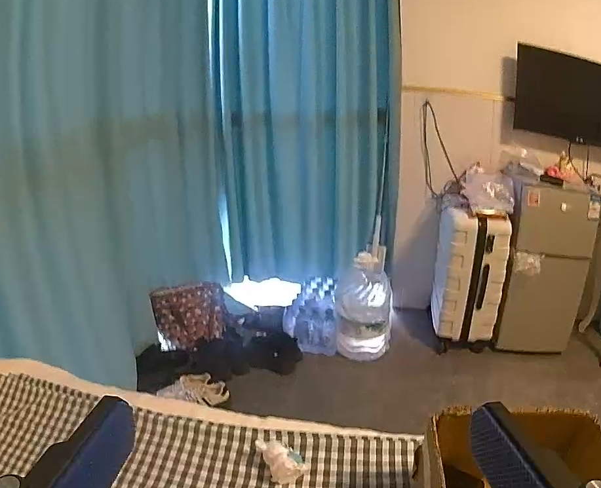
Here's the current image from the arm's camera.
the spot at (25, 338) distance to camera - 91 centimeters
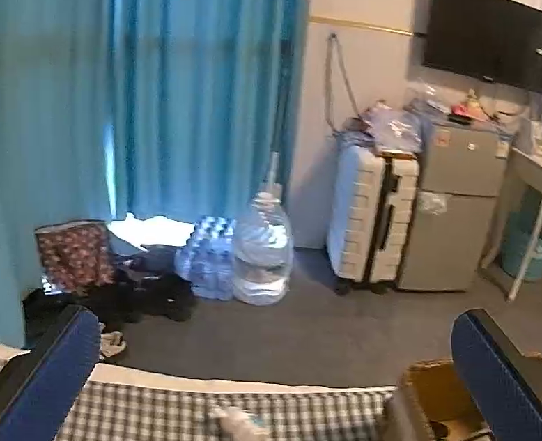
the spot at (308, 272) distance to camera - 204 centimeters
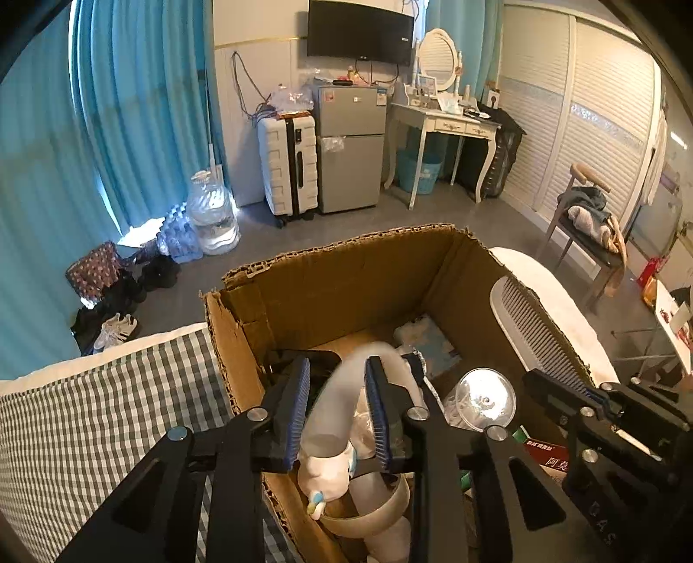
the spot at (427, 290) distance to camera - 29 centimeters
